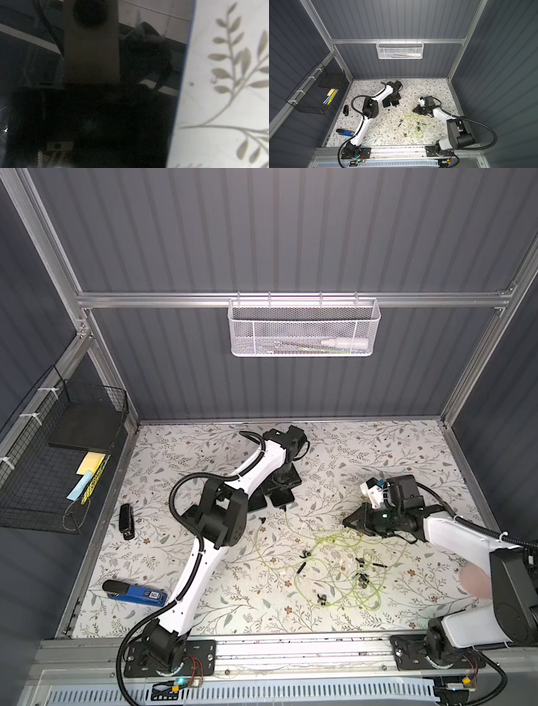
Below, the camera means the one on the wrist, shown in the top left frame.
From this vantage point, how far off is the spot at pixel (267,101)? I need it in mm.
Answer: 98 millimetres from the camera.
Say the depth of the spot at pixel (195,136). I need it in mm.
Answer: The camera is 95 millimetres from the spot at pixel (195,136).
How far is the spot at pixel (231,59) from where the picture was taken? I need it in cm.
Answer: Approximately 8.7 centimetres.
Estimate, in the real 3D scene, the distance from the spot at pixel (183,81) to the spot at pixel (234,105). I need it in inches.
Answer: My estimate is 1.0 inches.
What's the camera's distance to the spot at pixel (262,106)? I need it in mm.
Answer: Somewhere near 98 millimetres.
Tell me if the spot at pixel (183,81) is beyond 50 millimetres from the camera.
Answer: yes
